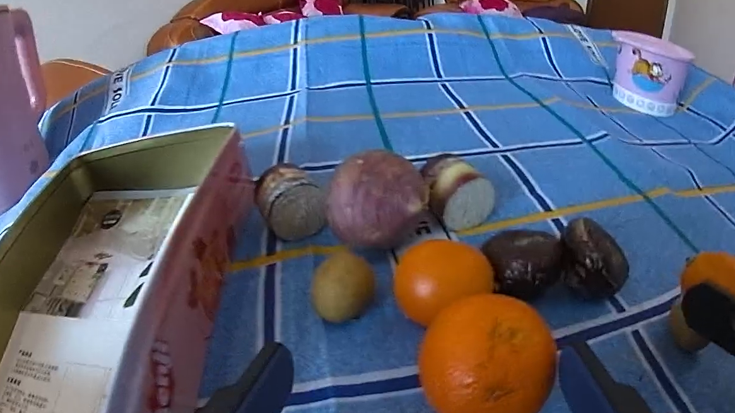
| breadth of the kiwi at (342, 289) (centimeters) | 3 |
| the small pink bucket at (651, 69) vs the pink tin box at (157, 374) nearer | pink tin box |
